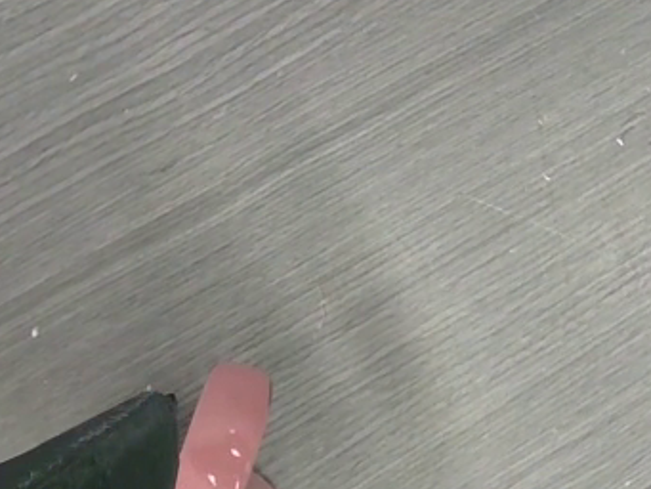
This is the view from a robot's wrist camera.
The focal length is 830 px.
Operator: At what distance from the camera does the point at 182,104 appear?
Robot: approximately 32.2 cm
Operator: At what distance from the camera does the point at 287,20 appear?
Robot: approximately 32.4 cm
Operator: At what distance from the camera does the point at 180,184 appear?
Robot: approximately 32.0 cm
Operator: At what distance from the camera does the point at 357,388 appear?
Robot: approximately 31.9 cm
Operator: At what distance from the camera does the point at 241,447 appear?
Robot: approximately 21.0 cm
